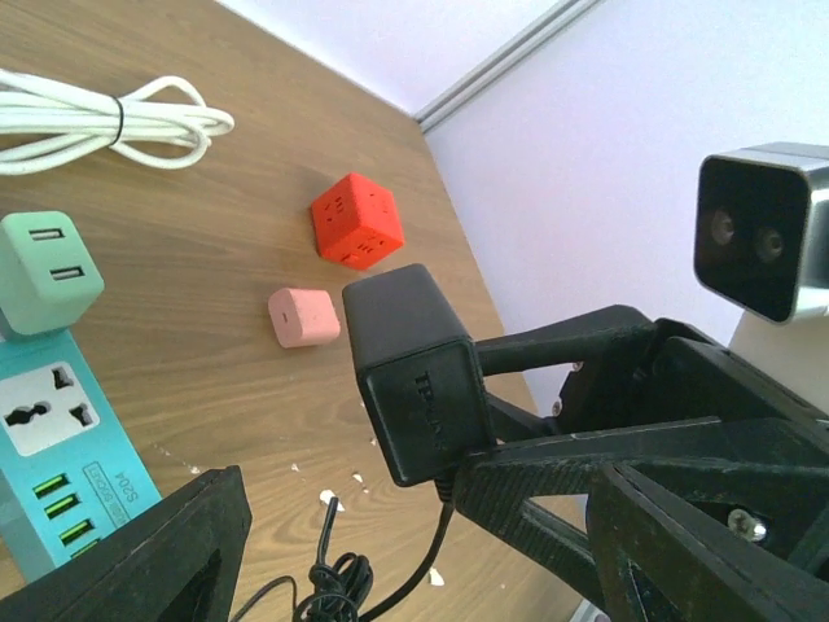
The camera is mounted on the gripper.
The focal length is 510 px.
Prompt: To reach the small black adapter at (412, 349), which vertical direction in the picture must the teal power strip travel? Answer in JSON.
Response: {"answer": "up"}

Prompt: In the image, should the teal power strip move up or down to reach the mint-green USB charger? Answer in JSON.
Response: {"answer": "up"}

Prompt: Which direction, right or left, gets the teal power strip over to the small black adapter? Answer in JSON.
Response: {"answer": "right"}

Prompt: Move the mint-green USB charger, not the camera: which way, horizontally, gets it centred in the image? Answer in JSON.
Response: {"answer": "right"}

Prompt: Would a robot that picked up the small black adapter and carried it to the mint-green USB charger need to move it farther from the camera or closer to the camera? Answer in JSON.
Response: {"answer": "farther"}

Prompt: Which way does the teal power strip need to move relative to the camera to reach the small black adapter, farther or closer? Answer in JSON.
Response: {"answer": "closer"}

